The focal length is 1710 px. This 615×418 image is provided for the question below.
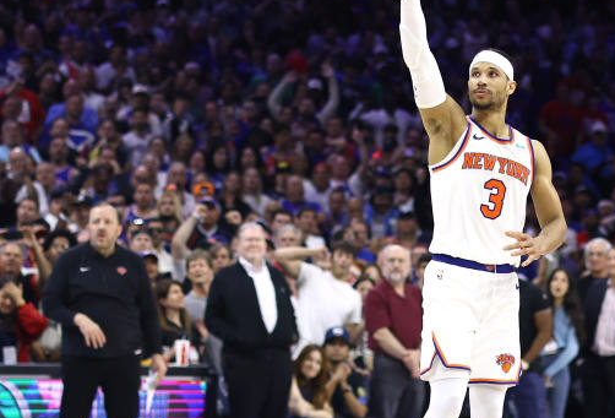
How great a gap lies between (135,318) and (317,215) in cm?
521

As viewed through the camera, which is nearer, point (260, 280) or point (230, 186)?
point (260, 280)

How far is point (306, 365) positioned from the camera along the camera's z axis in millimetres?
15887

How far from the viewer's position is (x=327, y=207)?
20025 mm

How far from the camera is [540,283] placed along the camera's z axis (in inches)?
709

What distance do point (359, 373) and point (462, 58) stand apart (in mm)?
10625

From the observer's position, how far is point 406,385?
1610 cm

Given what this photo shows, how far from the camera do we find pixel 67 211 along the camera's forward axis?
16225mm

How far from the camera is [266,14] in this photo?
81.5 ft

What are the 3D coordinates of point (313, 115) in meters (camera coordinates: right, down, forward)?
(0.07, -1.20, 22.07)

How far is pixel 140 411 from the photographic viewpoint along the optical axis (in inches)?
576

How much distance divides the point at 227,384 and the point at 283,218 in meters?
2.40

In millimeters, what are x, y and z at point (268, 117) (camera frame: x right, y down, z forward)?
(-497, -1183, 22039)

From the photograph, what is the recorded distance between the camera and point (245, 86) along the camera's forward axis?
911 inches

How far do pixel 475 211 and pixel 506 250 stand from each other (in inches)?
9.9

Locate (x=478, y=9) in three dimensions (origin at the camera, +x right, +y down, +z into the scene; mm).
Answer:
(2748, -3212, 27609)

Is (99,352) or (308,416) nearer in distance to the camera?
(99,352)

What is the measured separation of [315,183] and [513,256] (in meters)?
11.9

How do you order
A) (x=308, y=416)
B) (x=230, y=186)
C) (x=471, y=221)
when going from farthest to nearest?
(x=230, y=186)
(x=308, y=416)
(x=471, y=221)

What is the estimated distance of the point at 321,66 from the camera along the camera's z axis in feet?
79.0

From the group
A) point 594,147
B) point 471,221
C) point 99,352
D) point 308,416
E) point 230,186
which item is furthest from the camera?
point 594,147

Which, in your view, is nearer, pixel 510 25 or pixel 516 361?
pixel 516 361

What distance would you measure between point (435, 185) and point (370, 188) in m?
12.2
